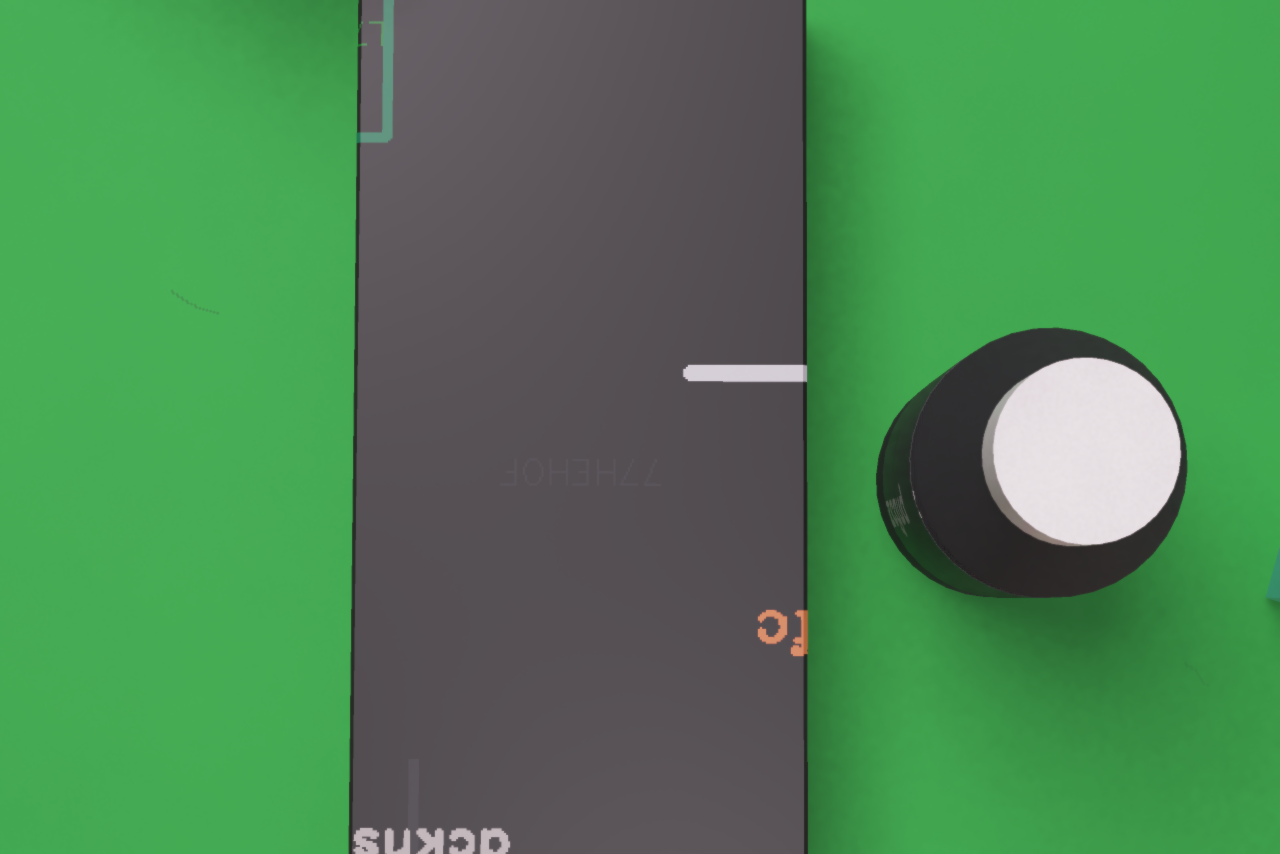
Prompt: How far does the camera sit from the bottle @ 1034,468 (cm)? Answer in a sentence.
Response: Its depth is about 38.1 centimetres.

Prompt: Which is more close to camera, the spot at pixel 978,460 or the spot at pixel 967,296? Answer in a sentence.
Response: The spot at pixel 978,460 is nearer.

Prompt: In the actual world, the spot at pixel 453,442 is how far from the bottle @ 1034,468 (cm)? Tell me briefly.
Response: 12.1 centimetres or so.

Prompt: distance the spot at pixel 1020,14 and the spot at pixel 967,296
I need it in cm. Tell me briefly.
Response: Around 6.0 centimetres.

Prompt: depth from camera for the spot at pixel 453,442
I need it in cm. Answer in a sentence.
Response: That's 45.1 centimetres.

